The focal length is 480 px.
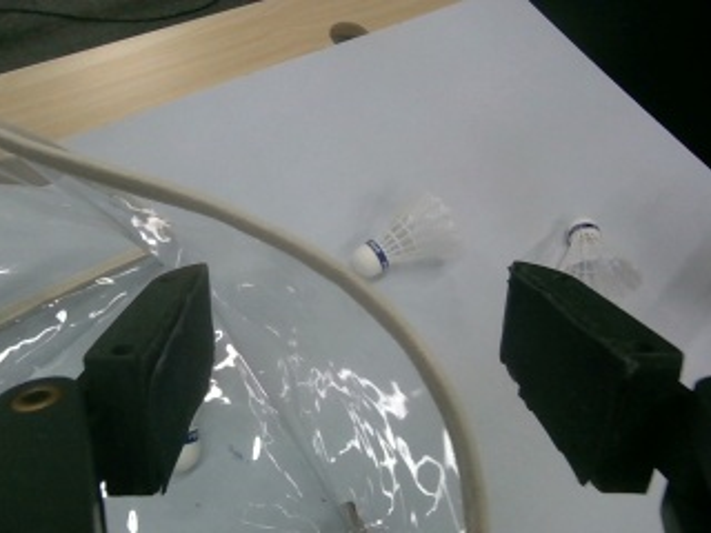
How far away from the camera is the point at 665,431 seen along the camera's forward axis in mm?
74

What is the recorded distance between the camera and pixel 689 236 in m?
0.52

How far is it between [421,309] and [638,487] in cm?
31.1

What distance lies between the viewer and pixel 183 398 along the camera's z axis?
78 mm

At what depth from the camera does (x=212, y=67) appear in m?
0.45

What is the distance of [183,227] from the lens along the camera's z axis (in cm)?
35.4

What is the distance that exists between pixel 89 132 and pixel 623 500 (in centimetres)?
49.6

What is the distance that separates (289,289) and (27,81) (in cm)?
29.3

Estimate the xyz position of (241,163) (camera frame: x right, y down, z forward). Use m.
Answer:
(-0.096, -0.086, 0.394)

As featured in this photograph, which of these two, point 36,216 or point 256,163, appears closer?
point 36,216

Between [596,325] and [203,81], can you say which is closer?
[596,325]

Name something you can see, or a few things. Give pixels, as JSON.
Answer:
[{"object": "thin cream cord handle", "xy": [307, 252]}]

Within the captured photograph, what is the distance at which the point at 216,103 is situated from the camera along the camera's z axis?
0.41 metres

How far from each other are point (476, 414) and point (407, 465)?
6.8 cm

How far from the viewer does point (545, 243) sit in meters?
0.46

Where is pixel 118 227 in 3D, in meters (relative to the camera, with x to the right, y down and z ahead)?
(-0.173, -0.028, 0.336)

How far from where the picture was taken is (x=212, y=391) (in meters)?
0.31

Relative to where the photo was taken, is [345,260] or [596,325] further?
[345,260]
